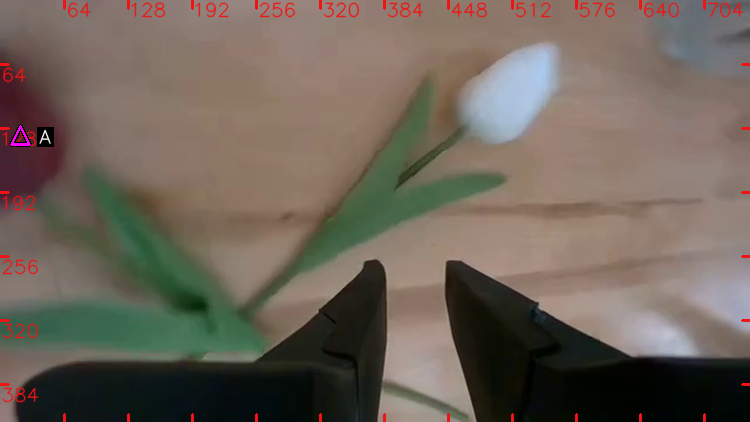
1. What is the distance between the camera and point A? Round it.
Around 0.13 metres.
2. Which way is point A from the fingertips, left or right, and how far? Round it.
Left by 0.13 metres.
